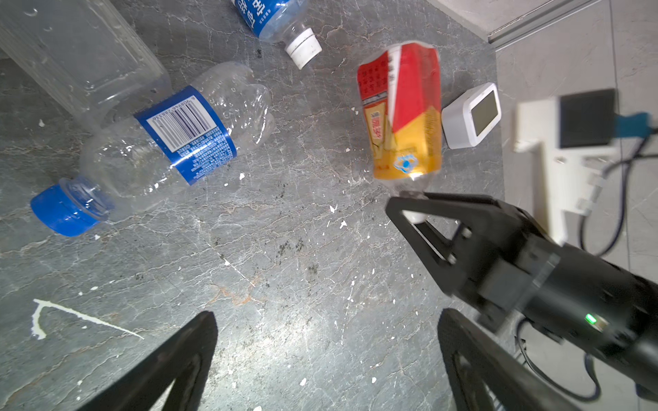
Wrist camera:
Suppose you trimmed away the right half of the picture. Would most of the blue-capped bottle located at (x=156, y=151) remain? Yes.
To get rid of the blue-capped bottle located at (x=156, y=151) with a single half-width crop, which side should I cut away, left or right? Left.
